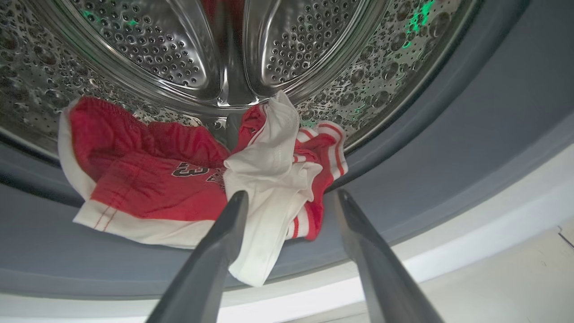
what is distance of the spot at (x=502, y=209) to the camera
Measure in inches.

It's about 5.2 in away.

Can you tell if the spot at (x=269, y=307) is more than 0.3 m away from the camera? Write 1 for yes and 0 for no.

0

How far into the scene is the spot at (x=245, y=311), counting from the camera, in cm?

17.5 cm from the camera.

